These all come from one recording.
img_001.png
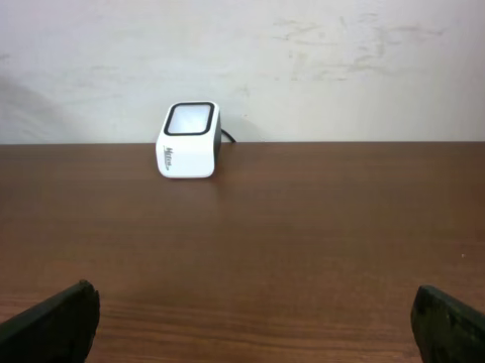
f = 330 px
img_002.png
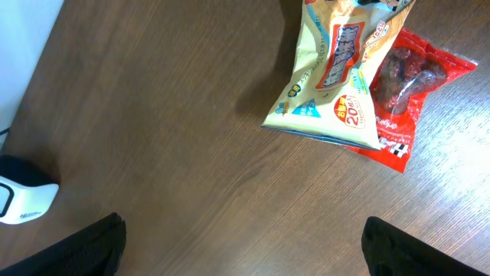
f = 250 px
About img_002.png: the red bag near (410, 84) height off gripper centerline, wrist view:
up by 8 millimetres
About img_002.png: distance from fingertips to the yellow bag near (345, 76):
230 millimetres
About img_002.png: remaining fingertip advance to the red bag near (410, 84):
214 millimetres
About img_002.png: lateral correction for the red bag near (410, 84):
right
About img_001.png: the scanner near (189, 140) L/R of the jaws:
left
